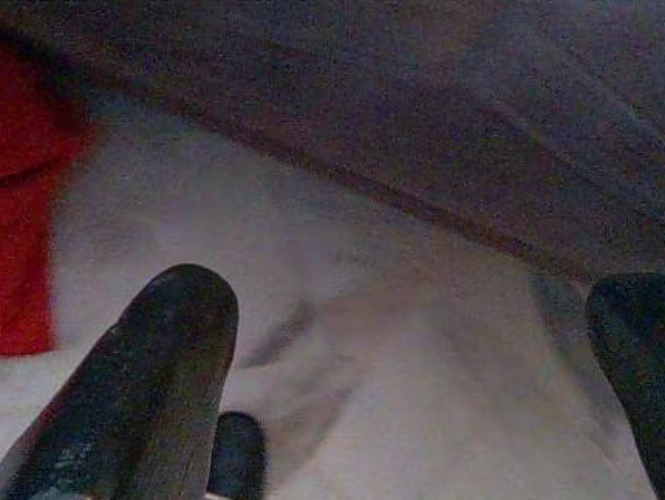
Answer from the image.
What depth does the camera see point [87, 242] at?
644 mm
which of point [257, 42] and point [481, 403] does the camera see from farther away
point [481, 403]
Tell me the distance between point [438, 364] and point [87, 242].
386 mm
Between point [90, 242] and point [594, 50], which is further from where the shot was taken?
point [90, 242]
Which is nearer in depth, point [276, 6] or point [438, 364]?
point [276, 6]
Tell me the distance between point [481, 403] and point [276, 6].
481 mm
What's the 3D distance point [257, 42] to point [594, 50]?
162 mm
